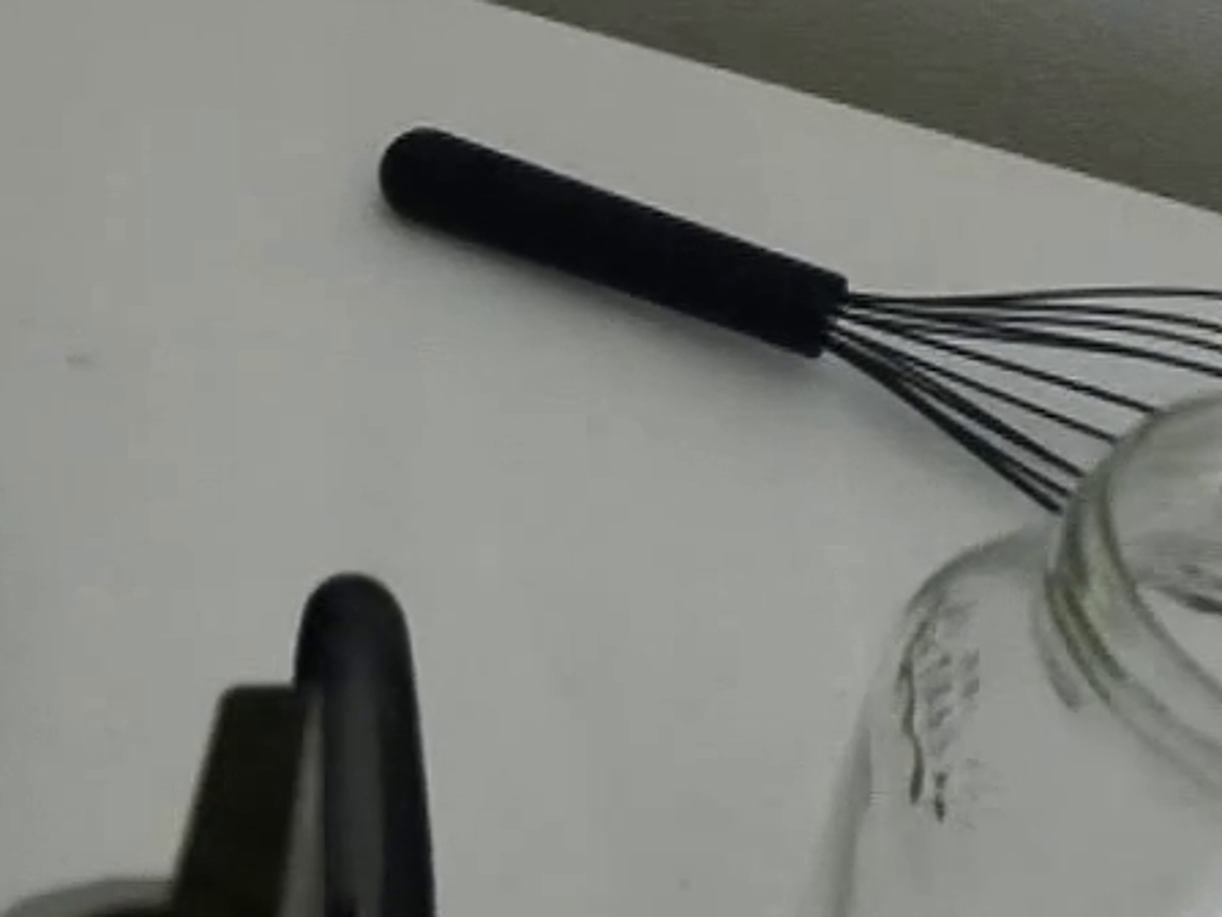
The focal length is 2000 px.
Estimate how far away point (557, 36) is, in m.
0.591
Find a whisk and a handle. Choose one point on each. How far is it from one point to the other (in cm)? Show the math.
Whisk: pixel (1026, 369), depth ≈ 50.4 cm
Handle: pixel (456, 186), depth ≈ 50.5 cm
Gap in the image plane ≈ 15.1 cm
Depth gap = 50.5 − 50.4 = 0.1 cm
Straight-line distance = √(gap in the image plane² + depth gap²) = √(15.1² + 0.1²) = 15.1 cm
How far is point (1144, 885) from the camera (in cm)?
20.9
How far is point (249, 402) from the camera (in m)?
0.463
